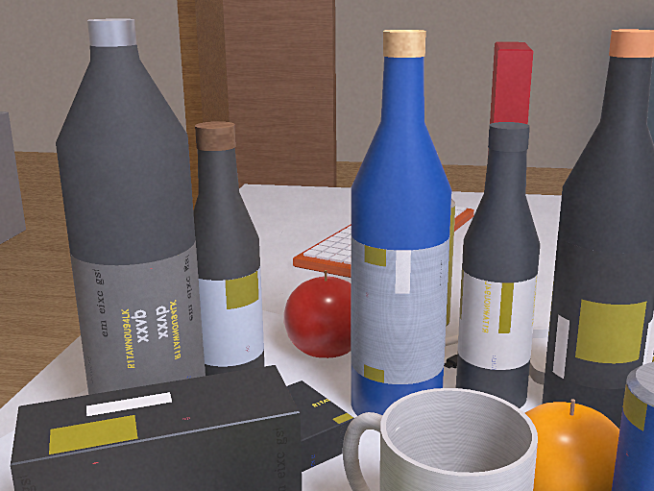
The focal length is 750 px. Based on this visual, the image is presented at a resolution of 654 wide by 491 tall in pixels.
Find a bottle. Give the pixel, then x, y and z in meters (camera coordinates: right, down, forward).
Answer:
[130, 221], at (-0.130, -0.016, 0.496)

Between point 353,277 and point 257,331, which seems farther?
point 257,331

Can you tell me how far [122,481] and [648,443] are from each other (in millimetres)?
282

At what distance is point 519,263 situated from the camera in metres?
0.568

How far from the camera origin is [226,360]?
607 millimetres

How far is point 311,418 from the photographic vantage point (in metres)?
0.558

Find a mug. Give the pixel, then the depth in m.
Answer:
(448, 445), 0.460 m

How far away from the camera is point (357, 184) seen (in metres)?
0.553

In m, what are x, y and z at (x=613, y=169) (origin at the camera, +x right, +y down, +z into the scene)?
(0.202, -0.053, 0.522)

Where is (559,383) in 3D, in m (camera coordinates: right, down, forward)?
(0.183, 0.109, 0.587)

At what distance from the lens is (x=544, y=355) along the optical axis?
0.697 m

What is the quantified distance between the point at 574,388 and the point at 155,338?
0.319m

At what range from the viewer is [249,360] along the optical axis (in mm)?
616

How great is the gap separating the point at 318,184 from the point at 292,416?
2.059m

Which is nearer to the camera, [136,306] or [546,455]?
[546,455]

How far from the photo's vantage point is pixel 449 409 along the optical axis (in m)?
0.451

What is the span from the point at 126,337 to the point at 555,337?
12.78 inches

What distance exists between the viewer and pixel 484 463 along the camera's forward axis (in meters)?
0.455

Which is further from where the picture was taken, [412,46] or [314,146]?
[314,146]
